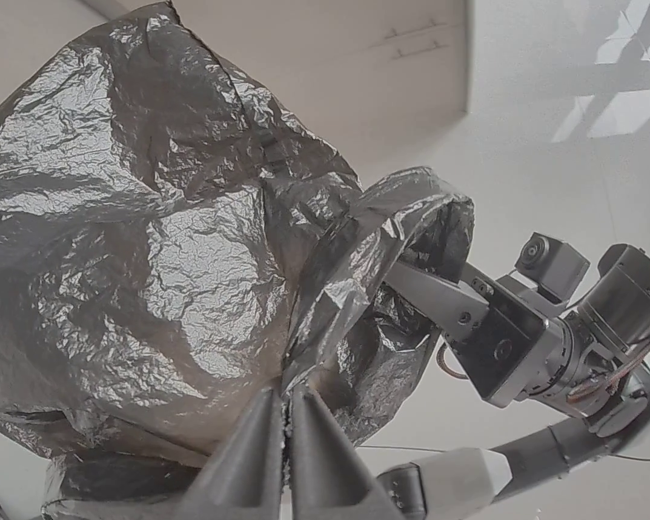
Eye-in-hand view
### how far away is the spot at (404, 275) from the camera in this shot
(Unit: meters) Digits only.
0.162

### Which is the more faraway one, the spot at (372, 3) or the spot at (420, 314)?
spot at (372, 3)

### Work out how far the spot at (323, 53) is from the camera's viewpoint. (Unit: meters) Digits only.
0.693

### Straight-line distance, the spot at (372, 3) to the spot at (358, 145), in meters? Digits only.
0.587

